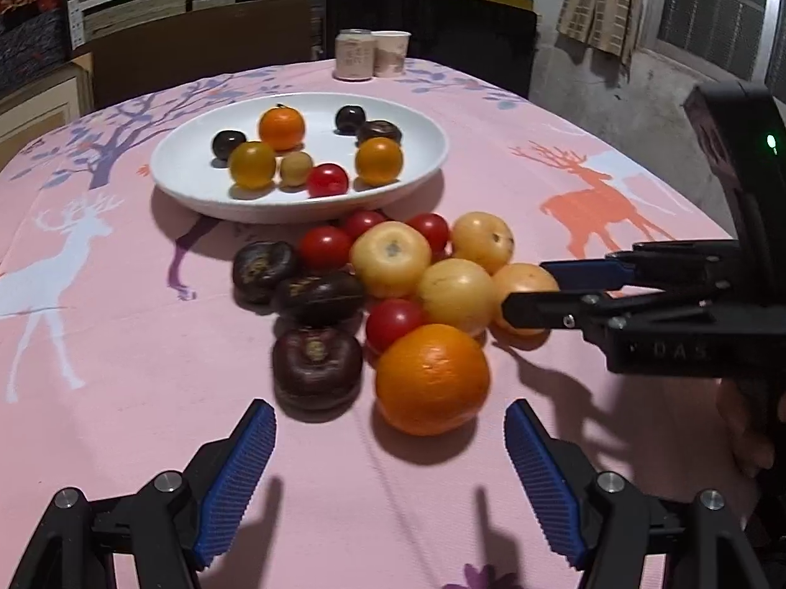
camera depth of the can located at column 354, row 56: 21 inches.
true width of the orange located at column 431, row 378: 2 inches.
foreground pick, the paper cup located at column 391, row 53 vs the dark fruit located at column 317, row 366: The dark fruit.
